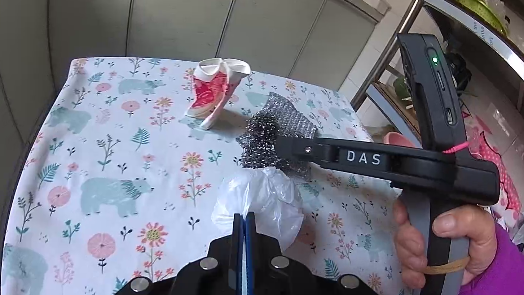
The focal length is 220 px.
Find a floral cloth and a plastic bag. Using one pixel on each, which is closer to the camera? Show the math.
Floral cloth: at (120, 178), depth ~ 17.4 cm
Plastic bag: at (267, 193), depth ~ 13.6 cm
Comparison: 13.6 < 17.4
Closer: plastic bag
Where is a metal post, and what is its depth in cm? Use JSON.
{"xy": [379, 64], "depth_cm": 56.0}
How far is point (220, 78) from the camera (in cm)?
19.9
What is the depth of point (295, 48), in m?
0.95
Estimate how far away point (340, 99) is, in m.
0.42
